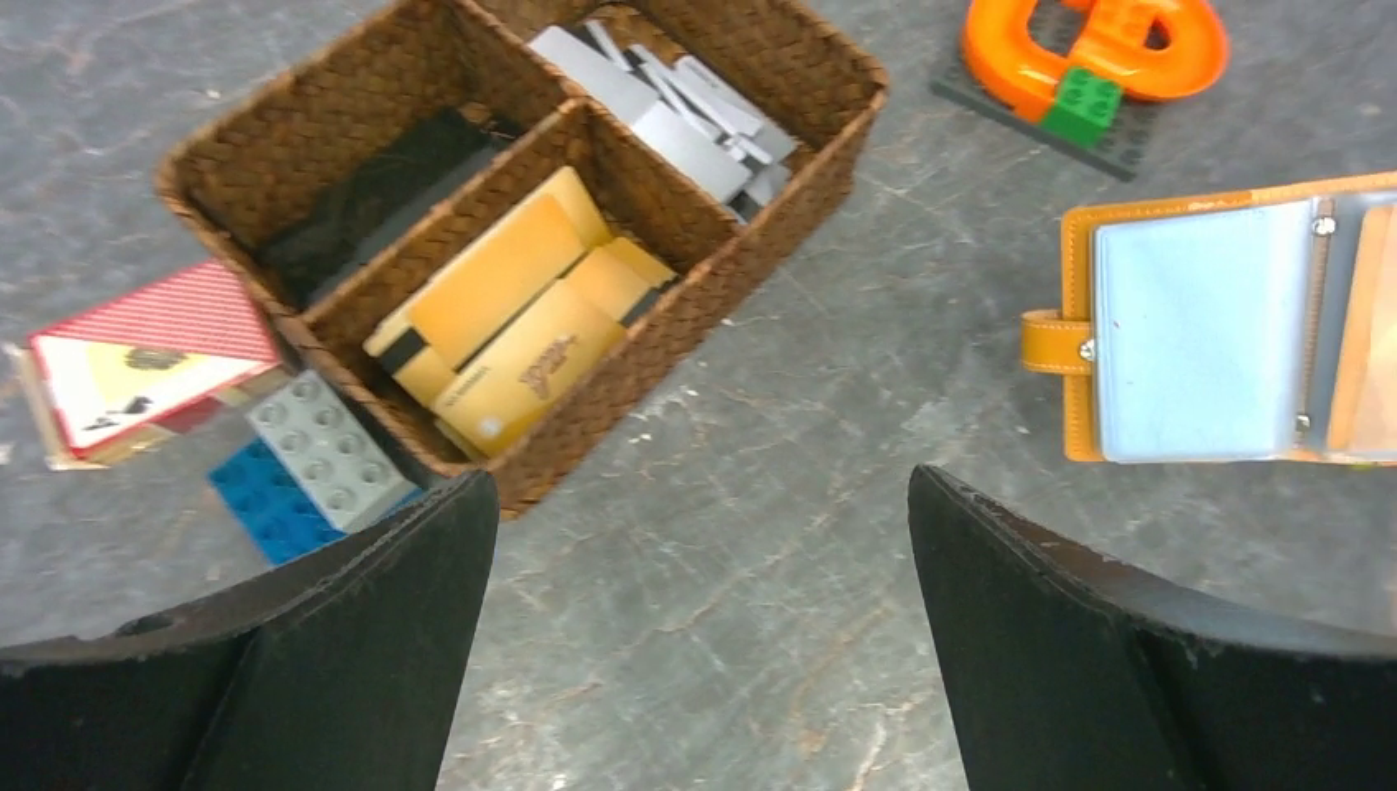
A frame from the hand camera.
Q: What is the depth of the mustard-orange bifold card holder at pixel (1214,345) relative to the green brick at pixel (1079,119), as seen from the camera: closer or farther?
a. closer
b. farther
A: a
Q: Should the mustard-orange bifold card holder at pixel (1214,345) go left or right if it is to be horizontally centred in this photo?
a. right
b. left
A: b
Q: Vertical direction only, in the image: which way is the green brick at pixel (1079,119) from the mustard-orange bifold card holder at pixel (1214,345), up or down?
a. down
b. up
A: b
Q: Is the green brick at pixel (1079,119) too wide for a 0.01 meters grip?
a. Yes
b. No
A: a
